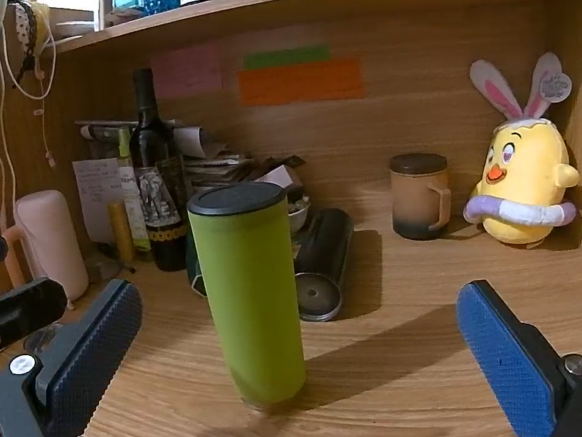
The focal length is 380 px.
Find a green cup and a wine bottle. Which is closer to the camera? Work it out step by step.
Green cup: pixel (241, 232), depth ≈ 21.8 cm
Wine bottle: pixel (157, 160), depth ≈ 48.9 cm
Comparison: 21.8 < 48.9
Answer: green cup
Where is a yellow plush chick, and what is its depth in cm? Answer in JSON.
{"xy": [516, 201], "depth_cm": 41.4}
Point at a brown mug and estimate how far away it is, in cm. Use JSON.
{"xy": [421, 182], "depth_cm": 50.8}
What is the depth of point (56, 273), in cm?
41.7
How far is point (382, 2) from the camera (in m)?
0.44
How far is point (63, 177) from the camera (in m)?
0.53
